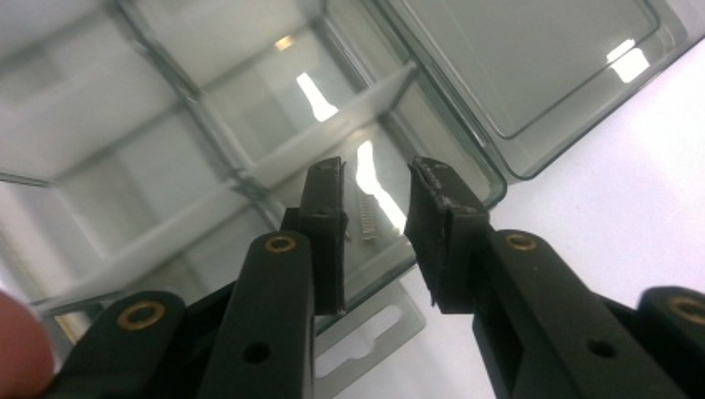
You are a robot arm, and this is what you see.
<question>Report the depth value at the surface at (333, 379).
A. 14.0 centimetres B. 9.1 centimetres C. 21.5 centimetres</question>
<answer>A</answer>
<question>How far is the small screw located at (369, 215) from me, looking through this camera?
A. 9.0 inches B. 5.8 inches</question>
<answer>B</answer>
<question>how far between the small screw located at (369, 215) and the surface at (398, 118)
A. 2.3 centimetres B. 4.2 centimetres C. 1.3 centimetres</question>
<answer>B</answer>
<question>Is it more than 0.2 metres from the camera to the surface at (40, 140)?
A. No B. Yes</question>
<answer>A</answer>
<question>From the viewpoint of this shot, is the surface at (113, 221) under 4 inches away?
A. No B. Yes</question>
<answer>A</answer>
